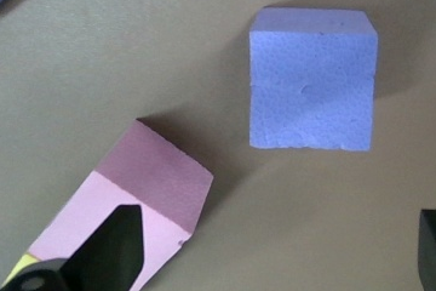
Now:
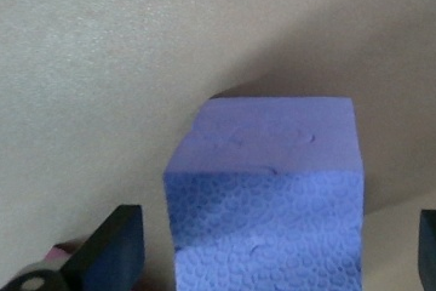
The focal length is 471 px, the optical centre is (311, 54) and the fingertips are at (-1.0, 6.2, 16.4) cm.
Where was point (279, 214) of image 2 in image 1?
[322, 62]
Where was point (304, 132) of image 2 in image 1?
[335, 22]
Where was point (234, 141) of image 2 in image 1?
[290, 22]
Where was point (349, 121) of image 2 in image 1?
[364, 19]
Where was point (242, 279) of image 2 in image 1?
[295, 109]
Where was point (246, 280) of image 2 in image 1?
[297, 110]
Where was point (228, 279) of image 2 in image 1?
[285, 109]
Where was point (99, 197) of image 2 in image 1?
[174, 81]
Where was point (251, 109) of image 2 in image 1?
[295, 13]
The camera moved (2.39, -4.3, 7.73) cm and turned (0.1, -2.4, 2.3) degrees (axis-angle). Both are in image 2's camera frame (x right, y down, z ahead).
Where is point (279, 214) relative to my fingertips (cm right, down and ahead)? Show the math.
Match in image 1: (322, 62)
Lens distortion: small
Corrected for the turn = (322, 62) rotated by (-0.1, 2.4, -2.3) degrees = (342, 62)
Disparity in y = 62 − 214 = -152 px
Pixels from centre = 62 − 54 = 8 px
Depth = (focal length × move down − pixels from centre × move ahead) / disparity = (471 × (-4.3) − 8 × 7.73) / (-152) = (-2025.3 − 61.84) / (-152) = -2087.14 / (-152) = 13.7 cm
Right of the camera = (x − centre x) × depth / focal length = (279 − 311) × 13.7 / 471 = -0.9 cm
Down from the camera = (y − centre y) × depth / focal length = (214 − 54) × 13.7 / 471 = 4.7 cm
Offset = (right, down, depth) − fingertips = (-0.9, 4.7, 13.7) − (-1.0, 6.2, 16.4) = (0.1, -1.5, -2.7) cm
If I closed now, would that point be between the fingertips? maybe
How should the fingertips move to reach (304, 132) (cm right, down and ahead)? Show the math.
Match in image 1: (335, 22)
Lens distortion: small
Corrected for the turn = (335, 22) rotated by (-0.1, 2.4, -2.3) degrees = (354, 21)
Disparity in y = 21 − 132 = -111 px
Pixels from centre = 21 − 54 = -33 px
Depth = (focal length × move down − pixels from centre × move ahead) / disparity = (471 × (-4.3) − (-33) × 7.73) / (-111) = (-2025.3 − (-255.09)) / (-111) = -1770.21 / (-111) = 15.9 cm
Right of the camera = (x − centre x) × depth / focal length = (304 − 311) × 15.9 / 471 = -0.2 cm
Down from the camera = (y − centre y) × depth / focal length = (132 − 54) × 15.9 / 471 = 2.6 cm
Offset = (right, down, depth) − fingertips = (-0.2, 2.6, 15.9) − (-1.0, 6.2, 16.4) = (0.8, -3.6, -0.5) cm
If I closed now, would that point be between the fingertips? no
